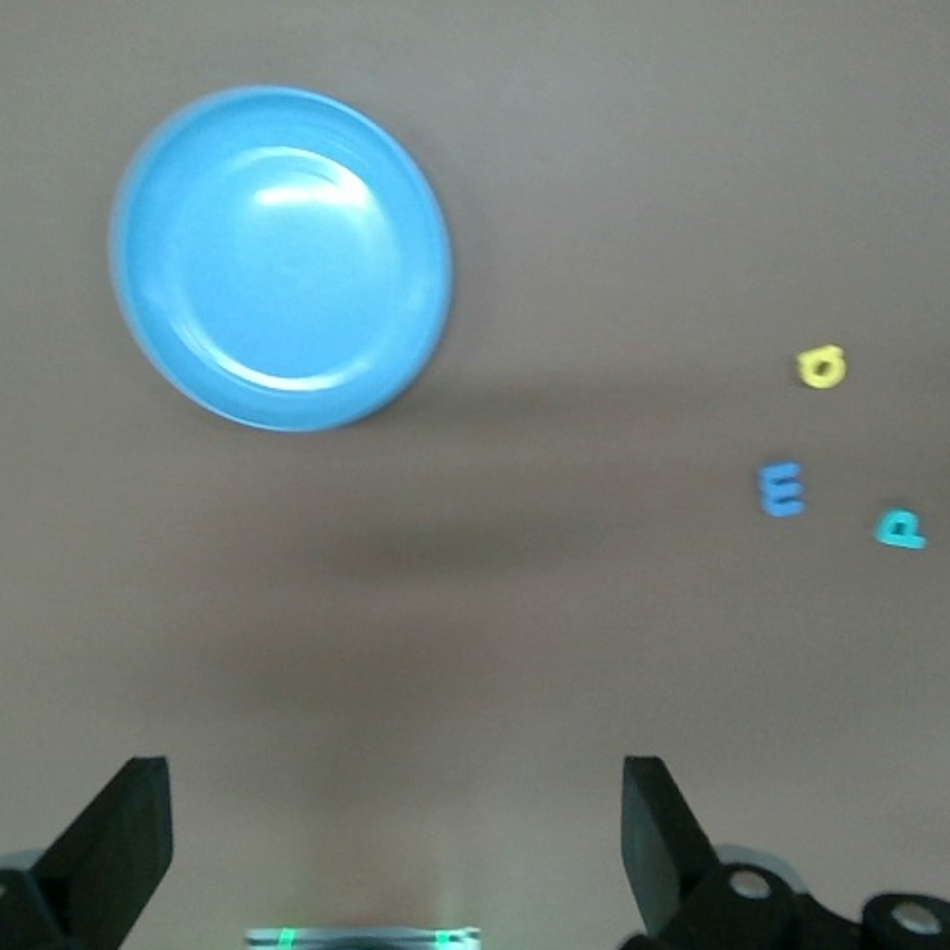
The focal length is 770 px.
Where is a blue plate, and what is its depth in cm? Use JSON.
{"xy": [284, 260], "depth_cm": 47.0}
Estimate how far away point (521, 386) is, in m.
0.500
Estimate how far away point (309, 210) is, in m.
0.462
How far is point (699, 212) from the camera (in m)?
0.467
